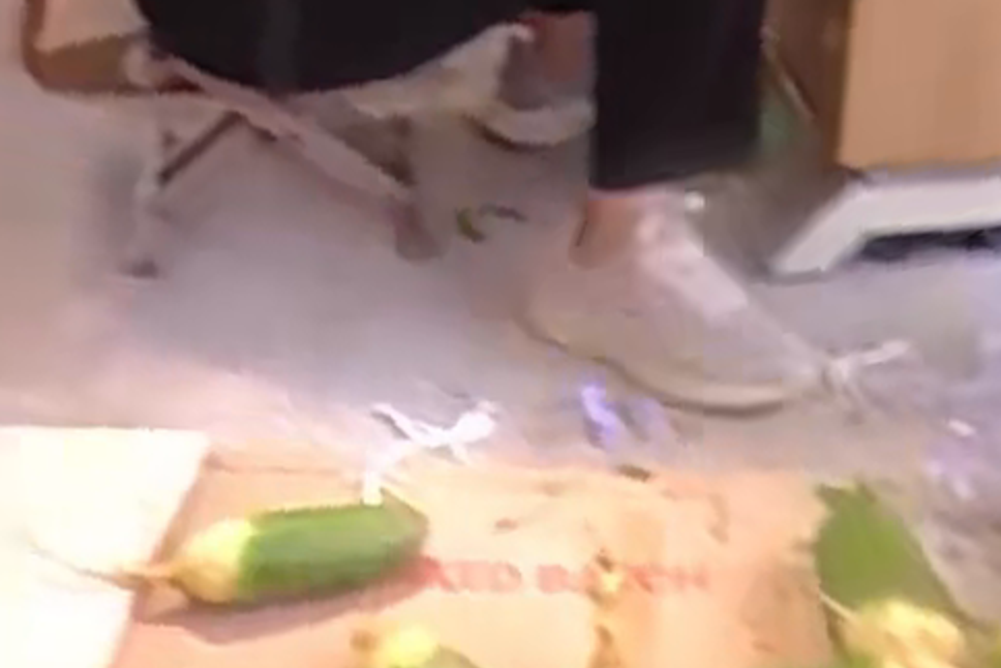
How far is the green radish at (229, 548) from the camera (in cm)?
102.9
